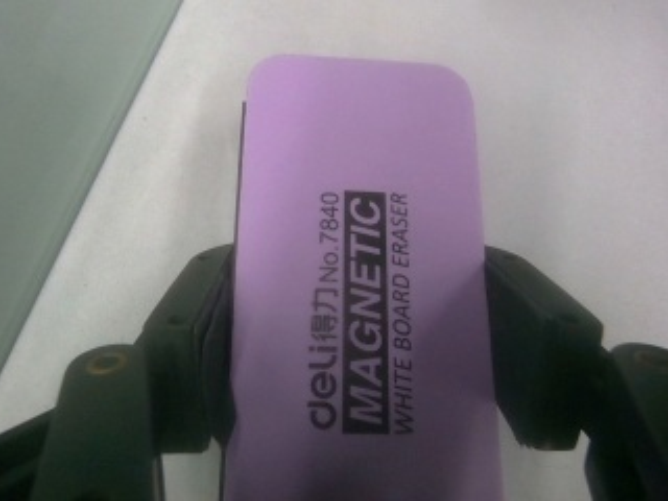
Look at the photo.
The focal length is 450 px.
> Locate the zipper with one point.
This photo doesn't show any zipper.
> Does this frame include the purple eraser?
Yes
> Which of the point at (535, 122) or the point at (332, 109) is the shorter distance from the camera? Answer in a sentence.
The point at (332, 109) is in front.
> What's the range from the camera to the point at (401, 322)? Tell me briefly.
Maybe 7.7 centimetres.
